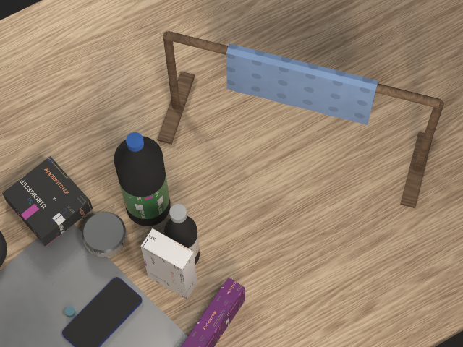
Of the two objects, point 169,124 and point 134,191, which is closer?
point 134,191

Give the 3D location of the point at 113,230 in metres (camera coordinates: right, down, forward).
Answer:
(-0.226, 0.109, 2.270)

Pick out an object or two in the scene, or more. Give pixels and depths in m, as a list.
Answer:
- bottle [142, 179]: 2.098 m

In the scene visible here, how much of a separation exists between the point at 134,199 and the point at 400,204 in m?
0.527

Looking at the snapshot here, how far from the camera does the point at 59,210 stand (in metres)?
2.275

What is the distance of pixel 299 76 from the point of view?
210.6 cm

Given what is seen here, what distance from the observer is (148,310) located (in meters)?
2.244

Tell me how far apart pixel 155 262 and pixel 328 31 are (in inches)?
26.09

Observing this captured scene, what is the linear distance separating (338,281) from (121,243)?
0.423 meters

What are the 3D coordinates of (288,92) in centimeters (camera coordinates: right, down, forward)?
(10.4, -14.8, 217.3)

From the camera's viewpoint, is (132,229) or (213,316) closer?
(213,316)

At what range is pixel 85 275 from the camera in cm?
227.3

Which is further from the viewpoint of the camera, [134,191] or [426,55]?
[426,55]

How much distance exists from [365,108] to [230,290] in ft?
1.355

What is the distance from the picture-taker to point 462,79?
2430mm

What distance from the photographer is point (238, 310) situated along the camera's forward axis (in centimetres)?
223.9

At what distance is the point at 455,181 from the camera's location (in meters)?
2.343

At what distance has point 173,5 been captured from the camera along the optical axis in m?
2.506
